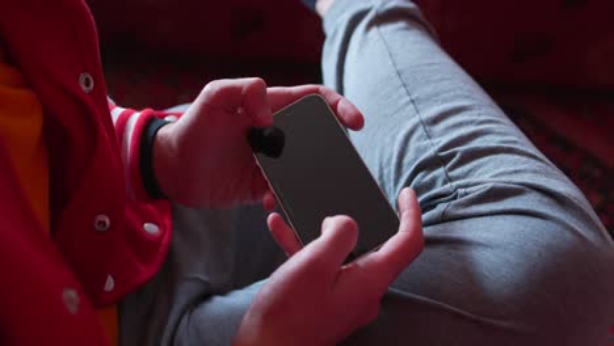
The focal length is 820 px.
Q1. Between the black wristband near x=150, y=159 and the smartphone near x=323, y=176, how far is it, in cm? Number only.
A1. 14.9

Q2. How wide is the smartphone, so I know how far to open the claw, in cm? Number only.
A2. 7.5

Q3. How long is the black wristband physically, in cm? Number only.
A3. 6.5

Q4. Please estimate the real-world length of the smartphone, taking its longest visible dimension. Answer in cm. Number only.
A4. 13.5

